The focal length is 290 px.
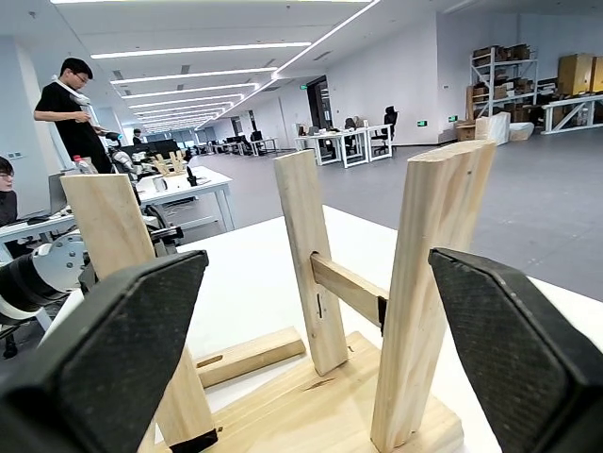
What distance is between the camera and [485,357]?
6.9 centimetres

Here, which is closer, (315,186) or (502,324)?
(502,324)

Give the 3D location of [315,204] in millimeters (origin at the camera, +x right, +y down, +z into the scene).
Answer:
(2, -33, 254)

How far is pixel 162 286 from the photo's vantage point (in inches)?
2.93

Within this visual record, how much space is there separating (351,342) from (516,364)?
0.286 metres

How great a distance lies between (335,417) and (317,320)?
8.0cm

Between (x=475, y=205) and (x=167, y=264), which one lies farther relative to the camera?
(x=475, y=205)

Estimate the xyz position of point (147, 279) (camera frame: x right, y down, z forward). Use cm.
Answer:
(-4.0, 0.9, 6.8)

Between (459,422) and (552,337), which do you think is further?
(459,422)

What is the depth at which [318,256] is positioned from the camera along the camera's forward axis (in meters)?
0.256

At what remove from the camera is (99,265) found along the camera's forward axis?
0.586 feet

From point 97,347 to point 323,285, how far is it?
0.667 feet

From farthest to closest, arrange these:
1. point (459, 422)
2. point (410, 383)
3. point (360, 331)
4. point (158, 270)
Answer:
point (360, 331), point (459, 422), point (410, 383), point (158, 270)

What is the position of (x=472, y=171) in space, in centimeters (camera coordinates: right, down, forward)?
(6.7, -2.9, 12.2)

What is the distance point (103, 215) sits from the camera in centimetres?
17.4

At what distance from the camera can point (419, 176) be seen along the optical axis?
119 millimetres

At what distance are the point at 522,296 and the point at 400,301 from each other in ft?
0.308

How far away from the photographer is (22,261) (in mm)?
334

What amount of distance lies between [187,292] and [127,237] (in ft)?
0.407

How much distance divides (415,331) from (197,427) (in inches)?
7.65

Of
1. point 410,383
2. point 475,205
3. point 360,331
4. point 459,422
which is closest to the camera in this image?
point 475,205

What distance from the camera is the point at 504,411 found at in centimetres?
6.3

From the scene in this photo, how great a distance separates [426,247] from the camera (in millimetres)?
131
